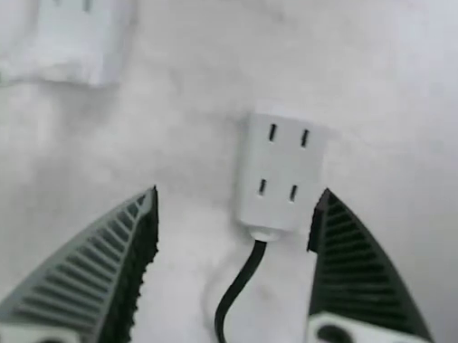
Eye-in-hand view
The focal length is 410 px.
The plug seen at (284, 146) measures 0.03 metres across.
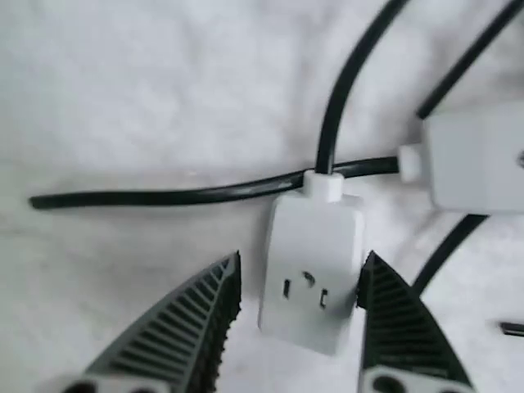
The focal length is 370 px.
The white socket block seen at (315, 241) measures 0.03 metres across.
